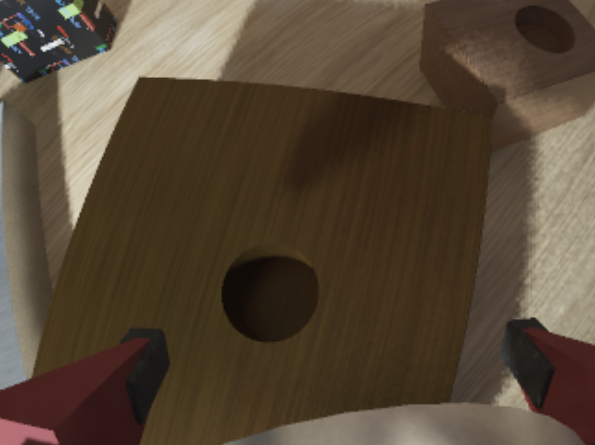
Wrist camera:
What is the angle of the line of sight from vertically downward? 21°.
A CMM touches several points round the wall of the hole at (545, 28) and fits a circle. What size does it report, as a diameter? 3.7 cm.
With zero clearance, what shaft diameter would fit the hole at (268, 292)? 3.7 cm.
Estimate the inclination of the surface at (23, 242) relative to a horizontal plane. 90°.
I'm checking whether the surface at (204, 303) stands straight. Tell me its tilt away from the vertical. 90°.
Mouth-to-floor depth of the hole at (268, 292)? 2.3 cm.
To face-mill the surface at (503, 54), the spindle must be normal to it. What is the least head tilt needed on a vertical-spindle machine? 0°.
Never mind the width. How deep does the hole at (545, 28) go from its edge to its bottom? 1.7 cm.
